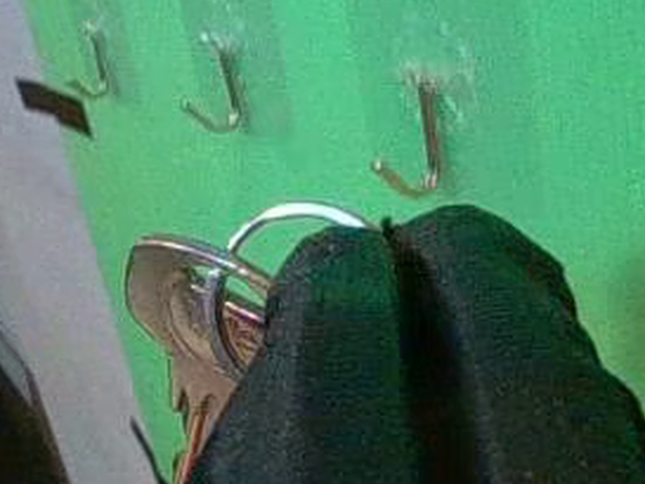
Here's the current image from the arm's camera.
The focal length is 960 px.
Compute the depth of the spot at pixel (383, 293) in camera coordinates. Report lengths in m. 0.080 m, roughly.
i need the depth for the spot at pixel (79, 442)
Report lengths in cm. Maybe 72.4 cm.
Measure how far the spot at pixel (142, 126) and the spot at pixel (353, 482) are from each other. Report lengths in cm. It's about 28.2 cm.
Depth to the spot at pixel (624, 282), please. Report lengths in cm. The spot at pixel (624, 282) sits about 15.9 cm away.
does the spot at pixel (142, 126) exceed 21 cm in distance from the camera yes
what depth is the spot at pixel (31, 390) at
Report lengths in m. Close to 0.787 m.
